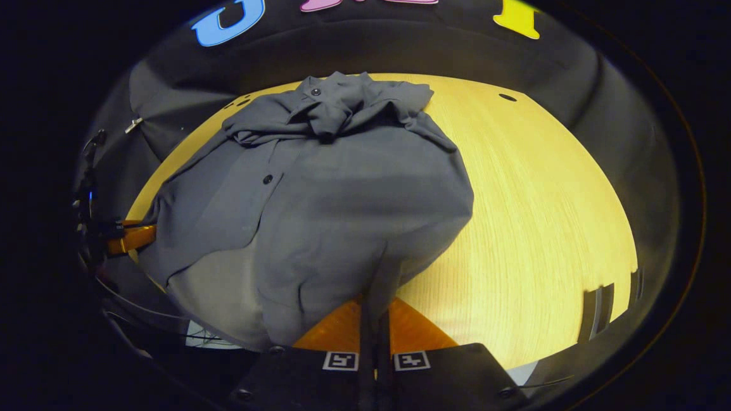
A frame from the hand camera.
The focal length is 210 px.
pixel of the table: (536, 220)
